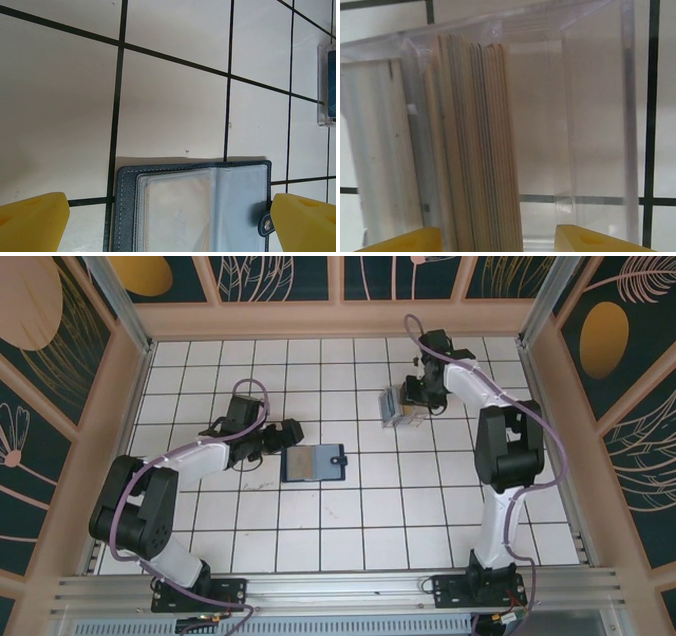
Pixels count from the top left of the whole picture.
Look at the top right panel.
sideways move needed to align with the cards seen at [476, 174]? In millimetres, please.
left: 6 mm
